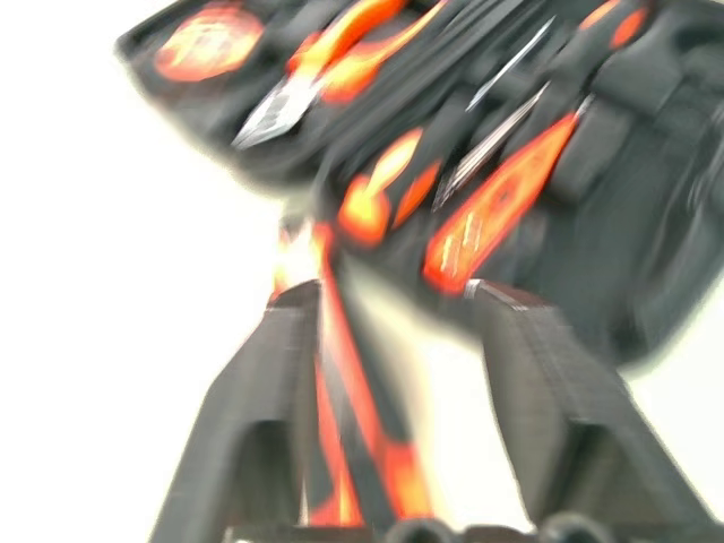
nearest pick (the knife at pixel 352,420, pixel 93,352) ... The knife at pixel 352,420
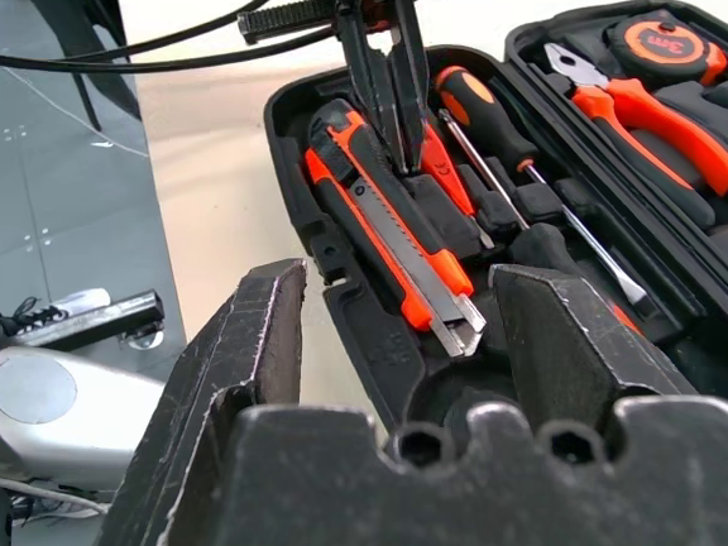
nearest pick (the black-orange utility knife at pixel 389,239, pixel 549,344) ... Pixel 549,344
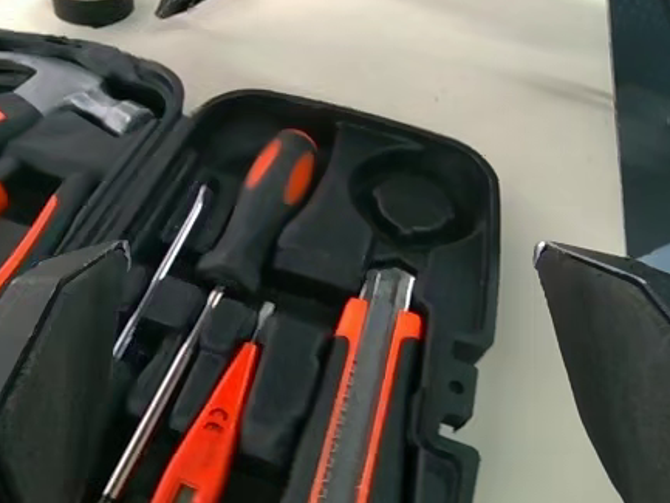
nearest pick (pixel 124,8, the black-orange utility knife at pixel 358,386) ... The black-orange utility knife at pixel 358,386
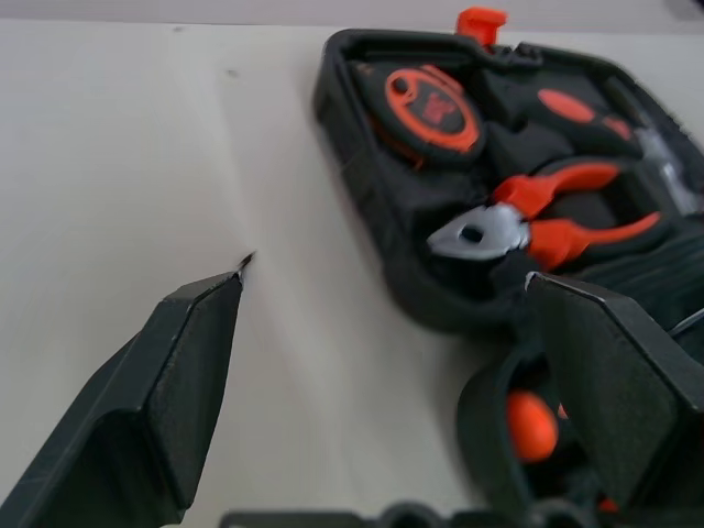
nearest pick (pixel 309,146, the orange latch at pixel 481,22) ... Pixel 309,146
